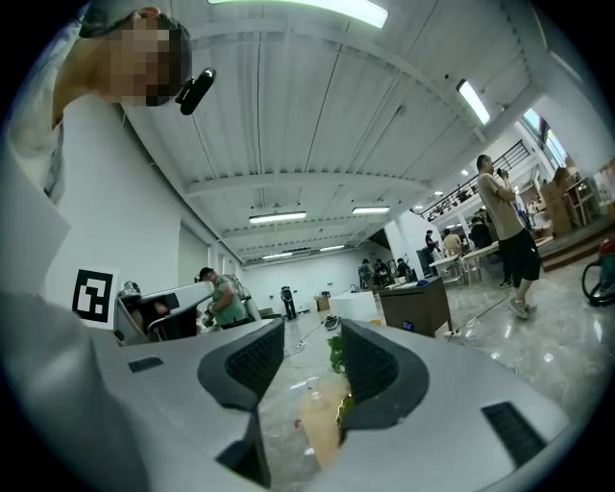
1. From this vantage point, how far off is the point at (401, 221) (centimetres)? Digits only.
451.7
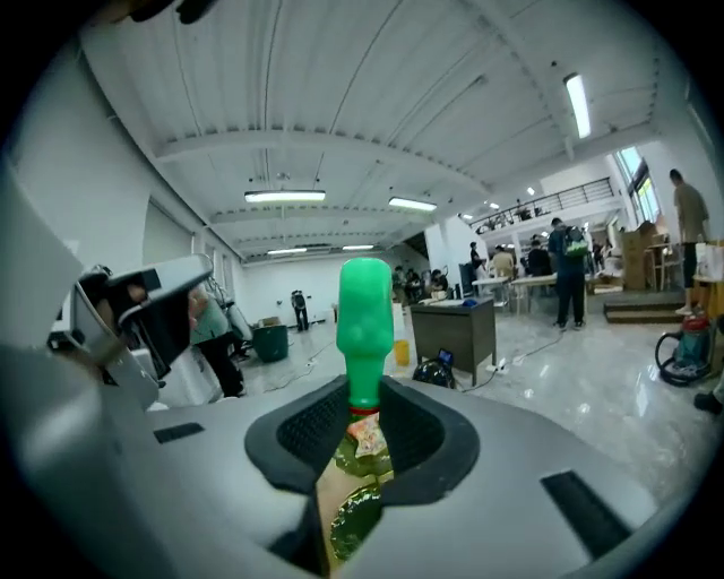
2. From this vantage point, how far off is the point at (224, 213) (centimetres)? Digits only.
257.9
